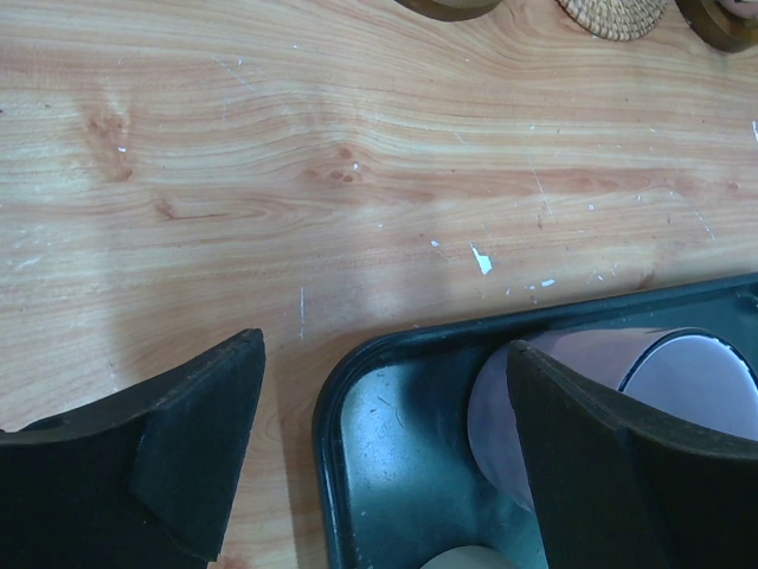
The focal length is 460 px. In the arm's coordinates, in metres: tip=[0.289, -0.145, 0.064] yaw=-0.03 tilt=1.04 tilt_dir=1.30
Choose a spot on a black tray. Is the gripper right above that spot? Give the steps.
Black tray: at (406, 497)
Where the gripper would land: (352, 344)
Error right in the picture ≈ 0.035 m
Error up in the picture ≈ -0.067 m
Picture right, in the arm's axes = (cos(yaw), sin(yaw)) = (cos(-0.03), sin(-0.03)) = (1.000, -0.030)
Picture up, in the arm's axes = (-sin(yaw), cos(yaw)) = (0.030, 1.000)
Move = error right × picture right + error up × picture up = 0.035 × (1.000, -0.030) + (-0.067) × (0.030, 1.000) = (0.033, -0.068) m
Target = tip + move = (0.289, -0.145) + (0.033, -0.068) = (0.322, -0.213) m
Length of the move = √(0.033² + (-0.068)²) = 0.076 m
Lined up (within 0.02 m)? 0.076 ≥ 0.02, so no
